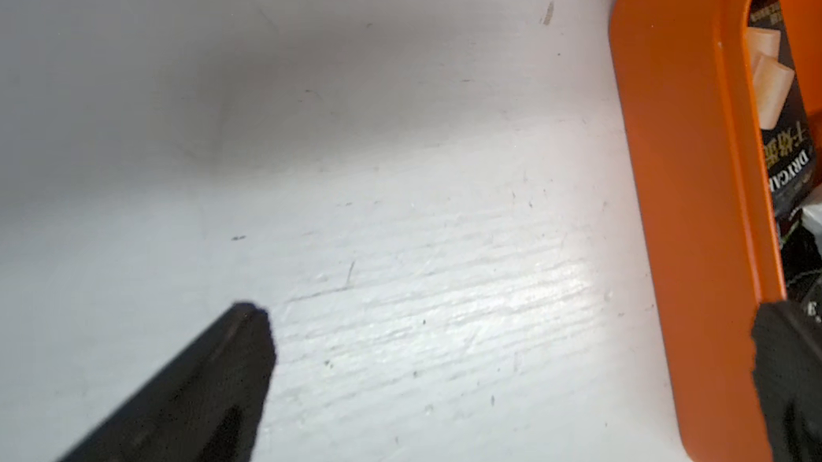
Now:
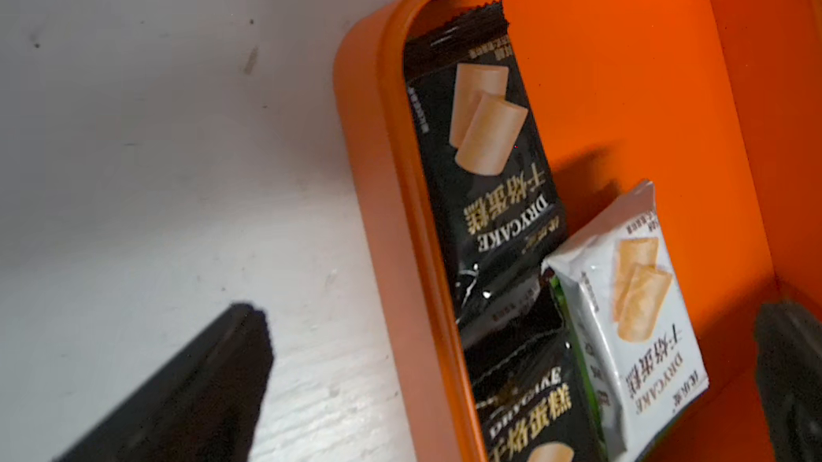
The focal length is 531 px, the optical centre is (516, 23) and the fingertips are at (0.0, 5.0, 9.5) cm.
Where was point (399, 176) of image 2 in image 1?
[734, 126]
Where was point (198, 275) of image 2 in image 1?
[513, 192]
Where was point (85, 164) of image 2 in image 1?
[436, 94]
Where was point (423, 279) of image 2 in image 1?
[753, 215]
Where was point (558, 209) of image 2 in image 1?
[812, 164]
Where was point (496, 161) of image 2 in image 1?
[771, 117]
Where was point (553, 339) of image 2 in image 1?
[816, 277]
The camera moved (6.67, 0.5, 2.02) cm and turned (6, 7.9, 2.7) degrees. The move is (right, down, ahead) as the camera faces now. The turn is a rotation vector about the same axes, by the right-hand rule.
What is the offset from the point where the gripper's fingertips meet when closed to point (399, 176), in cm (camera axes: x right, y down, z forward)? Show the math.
Same point in image 1: (734, 126)
Lens distortion: small
Corrected for the turn = (734, 126) rotated by (-6, -7.9, -2.7) degrees = (662, 170)
Disparity in x = 662 - 399 = 263 px
Pixels from centre = 662 - 516 = 146 px
Depth = (focal length × move right - pixels from centre × move ahead) / disparity = (531 × 6.67 - 146 × 2.02) / 263 = (3541.77 - 294.92) / 263 = 3246.85 / 263 = 12.3 cm
Right of the camera ≈ -2.7 cm
Down from the camera ≈ 3.3 cm
From the fingertips = (right, down, depth) - fingertips = (-2.7, 3.3, 12.3) - (0.0, 5.0, 9.5) = (-2.7, -1.7, 2.8) cm
Between the fingers? no
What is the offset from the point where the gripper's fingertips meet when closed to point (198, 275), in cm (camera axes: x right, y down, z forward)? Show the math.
Same point in image 1: (513, 192)
Lens distortion: small
Corrected for the turn = (513, 192) rotated by (-6, -7.9, -2.7) degrees = (447, 259)
Disparity in x = 447 - 198 = 249 px
Pixels from centre = 447 - 516 = -69 px
Depth = (focal length × move right - pixels from centre × move ahead) / disparity = (531 × 6.67 - (-69) × 2.02) / 249 = (3541.77 - (-139.38)) / 249 = 3681.15 / 249 = 14.8 cm
Right of the camera ≈ -8.9 cm
Down from the camera ≈ 6.6 cm
From the fingertips = (right, down, depth) - fingertips = (-8.9, 6.6, 14.8) - (0.0, 5.0, 9.5) = (-8.9, 1.6, 5.3) cm
Between the fingers? no
